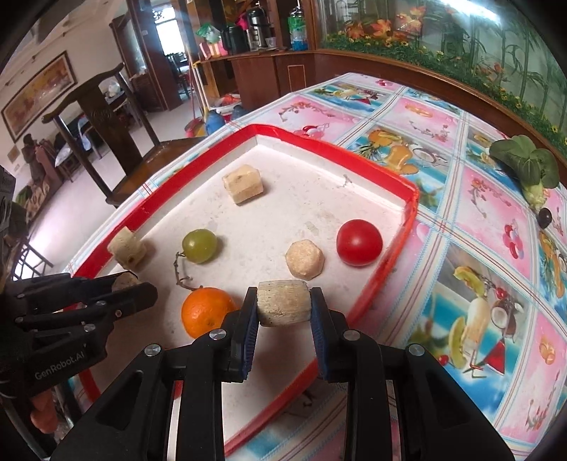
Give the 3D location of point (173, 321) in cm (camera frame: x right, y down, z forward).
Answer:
(-8.0, 6.2, 13.8)

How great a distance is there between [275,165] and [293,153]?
0.081 ft

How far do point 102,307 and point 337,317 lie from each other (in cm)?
12.6

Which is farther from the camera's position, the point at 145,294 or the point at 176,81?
the point at 176,81

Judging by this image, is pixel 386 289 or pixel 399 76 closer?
pixel 386 289

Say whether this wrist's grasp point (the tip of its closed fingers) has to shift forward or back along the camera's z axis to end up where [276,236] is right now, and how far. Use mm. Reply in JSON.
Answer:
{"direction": "forward", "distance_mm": 41}

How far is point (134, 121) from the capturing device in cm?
273.8

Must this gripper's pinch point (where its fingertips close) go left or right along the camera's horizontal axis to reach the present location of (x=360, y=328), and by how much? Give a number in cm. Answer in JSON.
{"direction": "right", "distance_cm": 5.0}

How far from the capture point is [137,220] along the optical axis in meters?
0.18

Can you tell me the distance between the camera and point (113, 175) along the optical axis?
1.86 m

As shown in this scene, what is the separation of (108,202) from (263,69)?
1.15m

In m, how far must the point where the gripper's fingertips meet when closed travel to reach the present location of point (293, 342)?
0.03

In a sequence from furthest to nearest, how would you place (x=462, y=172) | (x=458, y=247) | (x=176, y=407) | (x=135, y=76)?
(x=135, y=76) → (x=462, y=172) → (x=458, y=247) → (x=176, y=407)

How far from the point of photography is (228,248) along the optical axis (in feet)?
0.56

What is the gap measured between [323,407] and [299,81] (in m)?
1.46

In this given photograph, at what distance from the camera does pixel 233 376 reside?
0.200 ft

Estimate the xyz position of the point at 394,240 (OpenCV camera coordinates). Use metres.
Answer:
(0.085, 0.003, 0.149)

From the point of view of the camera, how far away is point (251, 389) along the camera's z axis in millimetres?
108

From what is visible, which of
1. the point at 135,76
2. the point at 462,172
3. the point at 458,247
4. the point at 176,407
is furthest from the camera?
the point at 135,76

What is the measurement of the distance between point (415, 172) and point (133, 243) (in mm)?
288

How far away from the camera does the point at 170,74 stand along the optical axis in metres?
2.42

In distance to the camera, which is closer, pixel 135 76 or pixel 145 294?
pixel 145 294

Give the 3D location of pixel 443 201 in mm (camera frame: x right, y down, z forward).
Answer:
(163, -36, 174)

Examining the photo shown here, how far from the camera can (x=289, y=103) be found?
307 millimetres

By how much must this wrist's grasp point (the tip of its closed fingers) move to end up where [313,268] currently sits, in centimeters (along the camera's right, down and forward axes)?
(1.9, -1.6, 0.7)

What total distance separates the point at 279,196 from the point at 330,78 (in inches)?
49.37

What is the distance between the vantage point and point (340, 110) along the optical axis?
29.6 cm
